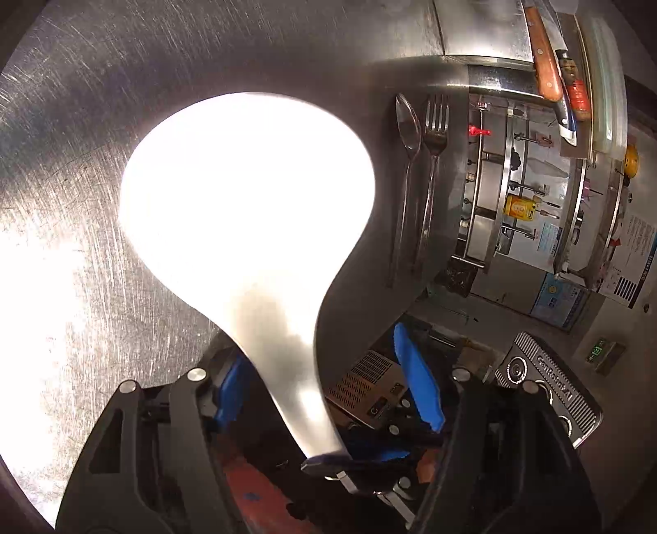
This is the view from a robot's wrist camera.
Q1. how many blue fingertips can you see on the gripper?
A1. There are two blue fingertips.

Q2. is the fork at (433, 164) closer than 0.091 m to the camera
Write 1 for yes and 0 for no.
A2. 0

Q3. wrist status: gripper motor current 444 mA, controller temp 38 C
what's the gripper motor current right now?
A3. The gripper motor current is 444 mA.

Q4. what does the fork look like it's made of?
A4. metal, probably stainless steel

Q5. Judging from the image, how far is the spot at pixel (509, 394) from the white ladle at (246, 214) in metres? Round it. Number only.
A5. 0.11

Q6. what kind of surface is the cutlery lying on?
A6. scratched, shiny metal surface

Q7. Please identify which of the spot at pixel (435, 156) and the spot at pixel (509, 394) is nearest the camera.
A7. spot at pixel (509, 394)

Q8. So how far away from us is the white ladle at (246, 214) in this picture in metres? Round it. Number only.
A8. 0.09

